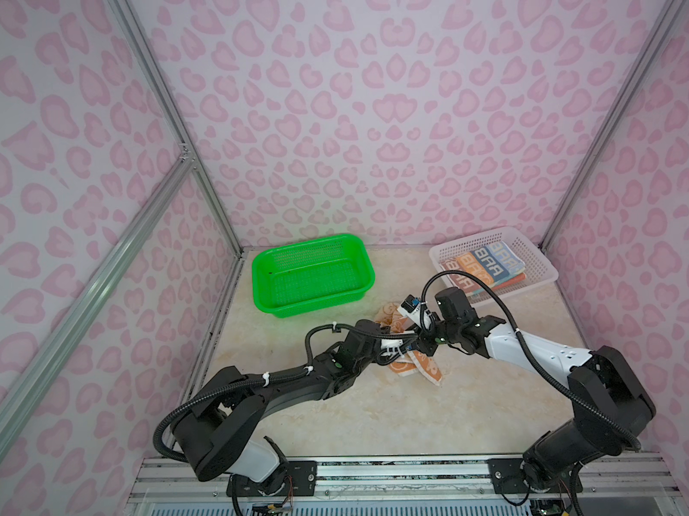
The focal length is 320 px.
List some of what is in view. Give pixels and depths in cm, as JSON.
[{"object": "green plastic basket", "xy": [288, 280], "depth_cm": 113.6}, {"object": "aluminium diagonal frame bar", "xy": [54, 351], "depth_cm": 53.2}]
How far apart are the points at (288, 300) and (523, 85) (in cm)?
92.2
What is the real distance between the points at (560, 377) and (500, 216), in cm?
78.7
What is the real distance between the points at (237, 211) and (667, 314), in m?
1.281
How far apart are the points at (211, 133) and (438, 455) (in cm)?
106.1
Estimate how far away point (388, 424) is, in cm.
82.8
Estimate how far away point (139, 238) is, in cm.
72.6
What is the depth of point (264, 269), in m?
1.093
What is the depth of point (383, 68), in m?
0.820
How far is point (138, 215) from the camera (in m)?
0.756
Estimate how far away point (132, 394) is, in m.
0.755
